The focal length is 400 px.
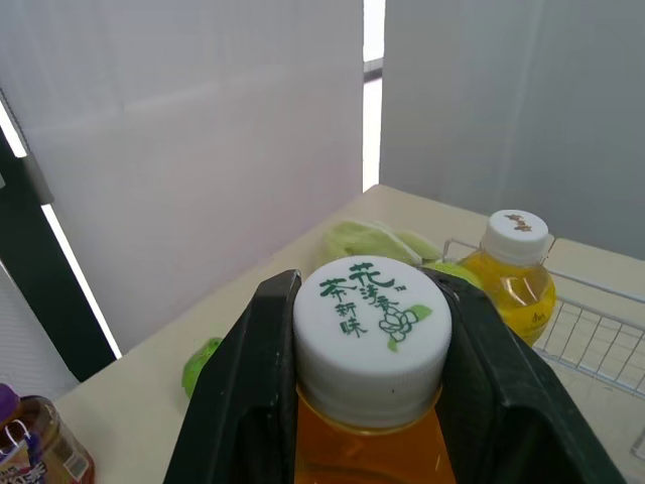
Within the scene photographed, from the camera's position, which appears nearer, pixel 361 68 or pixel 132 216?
pixel 132 216

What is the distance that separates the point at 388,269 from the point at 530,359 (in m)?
0.032

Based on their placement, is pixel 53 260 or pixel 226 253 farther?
pixel 226 253

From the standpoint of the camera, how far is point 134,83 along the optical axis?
560mm

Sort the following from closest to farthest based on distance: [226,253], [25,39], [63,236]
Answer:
[25,39], [63,236], [226,253]

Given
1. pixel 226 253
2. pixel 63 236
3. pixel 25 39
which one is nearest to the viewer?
pixel 25 39

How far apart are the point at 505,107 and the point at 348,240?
0.517m

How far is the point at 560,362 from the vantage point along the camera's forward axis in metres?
0.450

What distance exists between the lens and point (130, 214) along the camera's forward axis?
0.628 m

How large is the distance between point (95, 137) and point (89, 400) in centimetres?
34.7

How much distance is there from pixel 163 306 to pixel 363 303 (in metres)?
0.734

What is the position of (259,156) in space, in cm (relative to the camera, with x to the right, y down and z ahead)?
(-12.5, -16.6, 77.3)

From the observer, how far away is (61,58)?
48.6 cm

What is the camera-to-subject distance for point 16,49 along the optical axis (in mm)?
451

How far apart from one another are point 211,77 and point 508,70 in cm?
60.8

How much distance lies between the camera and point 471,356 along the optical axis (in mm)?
65

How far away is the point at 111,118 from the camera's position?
55.4 cm

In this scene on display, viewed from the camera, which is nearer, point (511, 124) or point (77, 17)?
point (77, 17)

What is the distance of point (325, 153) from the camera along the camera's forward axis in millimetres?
912

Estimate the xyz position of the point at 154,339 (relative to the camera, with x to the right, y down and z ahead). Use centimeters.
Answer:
(-23.5, 13.5, 54.9)

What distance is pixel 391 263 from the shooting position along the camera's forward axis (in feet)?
0.285

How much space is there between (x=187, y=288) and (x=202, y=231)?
0.118 m

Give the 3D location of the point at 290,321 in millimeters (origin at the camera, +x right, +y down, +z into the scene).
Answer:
(-6, 15, 75)
